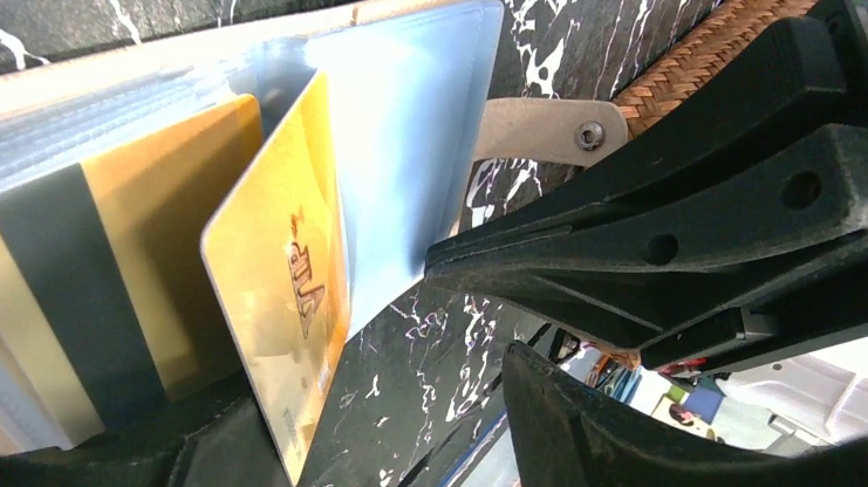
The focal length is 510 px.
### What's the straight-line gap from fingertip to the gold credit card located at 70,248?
90 mm

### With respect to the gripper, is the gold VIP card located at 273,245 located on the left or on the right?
left

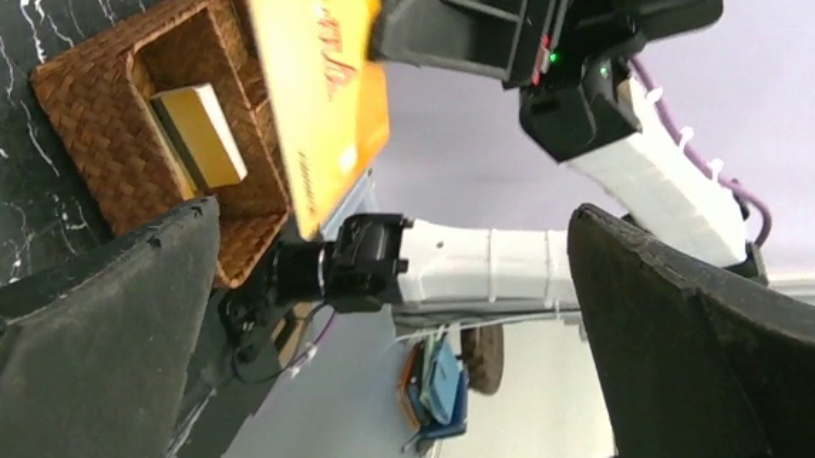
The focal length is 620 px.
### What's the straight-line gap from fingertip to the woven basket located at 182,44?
381 mm

